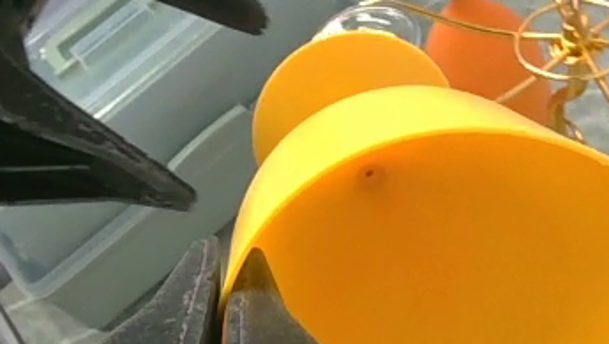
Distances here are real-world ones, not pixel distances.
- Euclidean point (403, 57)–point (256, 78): 459 mm
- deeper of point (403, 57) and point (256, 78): Point (256, 78)
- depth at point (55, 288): 672 mm
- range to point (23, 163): 261 mm
